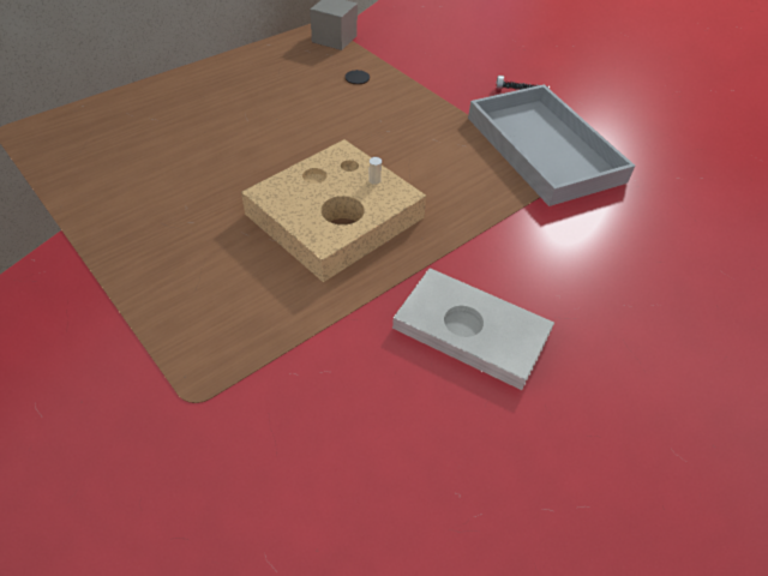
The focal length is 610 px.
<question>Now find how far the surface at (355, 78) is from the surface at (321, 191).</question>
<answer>194 millimeters</answer>
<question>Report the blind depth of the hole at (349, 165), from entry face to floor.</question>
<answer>6 millimeters</answer>
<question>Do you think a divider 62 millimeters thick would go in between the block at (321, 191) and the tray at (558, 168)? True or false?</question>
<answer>true</answer>
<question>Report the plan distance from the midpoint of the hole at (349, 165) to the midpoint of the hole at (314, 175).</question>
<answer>29 millimeters</answer>
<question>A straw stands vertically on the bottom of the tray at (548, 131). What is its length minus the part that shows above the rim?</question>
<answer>15 millimeters</answer>
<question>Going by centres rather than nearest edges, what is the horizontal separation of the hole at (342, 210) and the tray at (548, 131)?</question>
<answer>202 millimeters</answer>
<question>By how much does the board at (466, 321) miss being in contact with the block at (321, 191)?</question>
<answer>45 millimeters</answer>
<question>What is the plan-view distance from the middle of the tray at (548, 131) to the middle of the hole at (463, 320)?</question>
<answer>218 millimeters</answer>
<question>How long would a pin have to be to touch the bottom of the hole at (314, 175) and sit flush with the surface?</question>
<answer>5 millimeters</answer>
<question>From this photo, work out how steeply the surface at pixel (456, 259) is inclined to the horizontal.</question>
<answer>0 deg</answer>
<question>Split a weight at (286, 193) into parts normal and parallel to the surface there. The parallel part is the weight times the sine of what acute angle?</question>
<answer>0 deg</answer>
